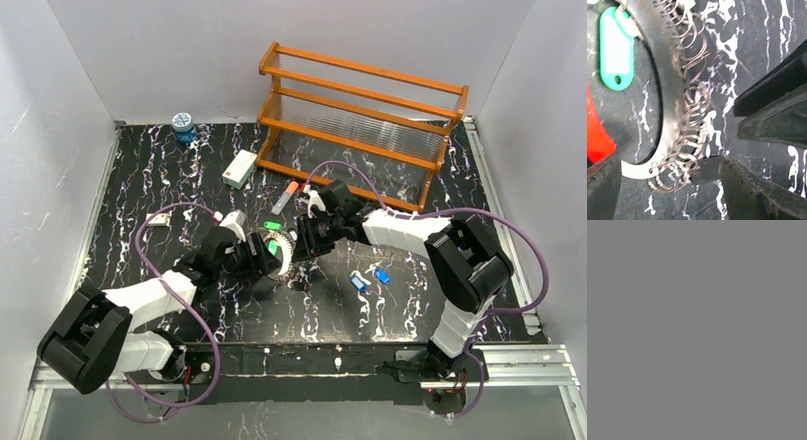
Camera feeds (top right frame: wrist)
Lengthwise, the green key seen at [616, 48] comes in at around 1.7 in.
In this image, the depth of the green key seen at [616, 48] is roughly 6.1 in.
